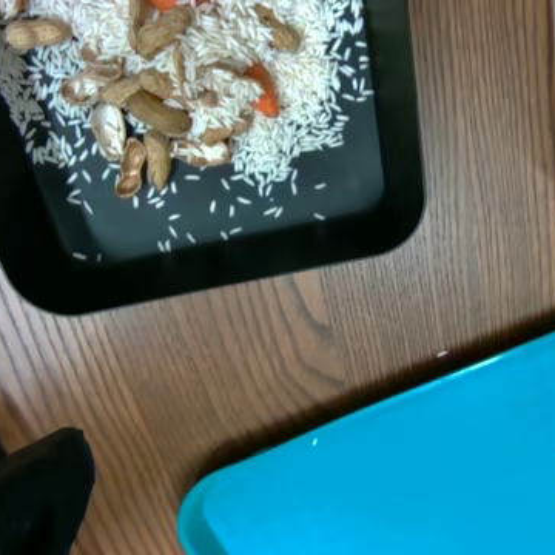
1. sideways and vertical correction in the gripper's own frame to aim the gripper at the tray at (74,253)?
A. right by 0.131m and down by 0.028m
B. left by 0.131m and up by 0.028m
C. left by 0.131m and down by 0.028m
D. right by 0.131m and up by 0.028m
C
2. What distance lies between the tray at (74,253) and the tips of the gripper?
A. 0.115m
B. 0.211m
B
